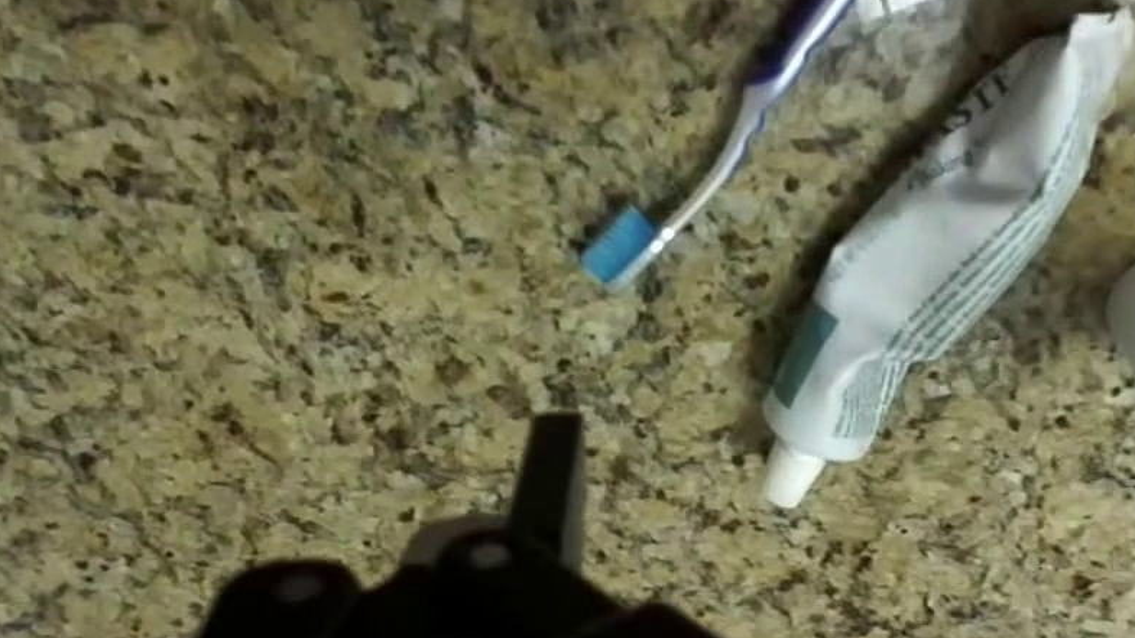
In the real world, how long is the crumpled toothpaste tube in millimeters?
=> It measures roughly 147 millimetres.
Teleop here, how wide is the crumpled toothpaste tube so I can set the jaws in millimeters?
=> Best guess: 42 millimetres.
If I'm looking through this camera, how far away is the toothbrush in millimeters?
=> Looks like 269 millimetres.
